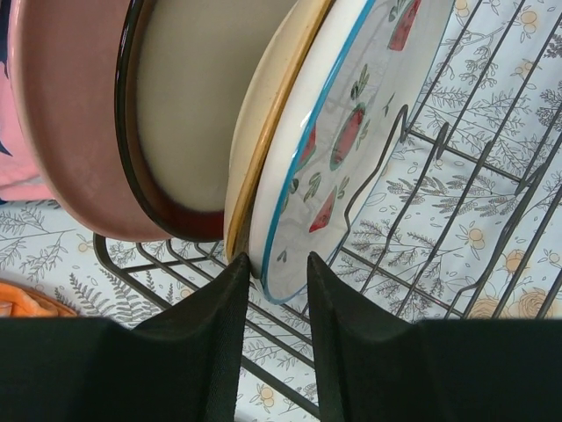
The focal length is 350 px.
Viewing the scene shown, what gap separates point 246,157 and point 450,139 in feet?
0.774

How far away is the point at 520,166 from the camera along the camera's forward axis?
11.25 inches

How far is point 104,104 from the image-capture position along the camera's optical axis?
5.67 inches

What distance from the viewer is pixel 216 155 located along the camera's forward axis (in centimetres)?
19.8

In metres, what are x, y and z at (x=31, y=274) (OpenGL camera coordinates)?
(-0.232, -0.055, -0.316)

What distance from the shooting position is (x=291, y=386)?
0.290 m

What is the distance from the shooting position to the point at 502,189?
11.25 inches

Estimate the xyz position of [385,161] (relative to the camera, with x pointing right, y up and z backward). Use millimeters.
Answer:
(86, 44, -282)

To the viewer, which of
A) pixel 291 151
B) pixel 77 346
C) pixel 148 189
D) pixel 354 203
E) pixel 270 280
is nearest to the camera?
pixel 77 346

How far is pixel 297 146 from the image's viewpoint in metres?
0.105

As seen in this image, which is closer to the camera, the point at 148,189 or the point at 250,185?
the point at 250,185

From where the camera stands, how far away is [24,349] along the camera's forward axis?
0.107 ft

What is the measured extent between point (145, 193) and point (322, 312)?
118 millimetres

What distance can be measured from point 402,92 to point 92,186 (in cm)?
20.1

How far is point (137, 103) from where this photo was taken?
148 mm

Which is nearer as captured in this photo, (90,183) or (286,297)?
(90,183)

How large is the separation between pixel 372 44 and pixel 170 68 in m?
0.091

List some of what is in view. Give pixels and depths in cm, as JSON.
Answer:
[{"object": "pink plate", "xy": [61, 114], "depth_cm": 13.2}, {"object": "dark-rimmed plate", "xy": [202, 105], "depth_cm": 17.2}, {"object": "cream plate", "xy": [263, 132], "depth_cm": 11.1}, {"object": "watermelon-print plate", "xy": [351, 132], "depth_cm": 19.6}]
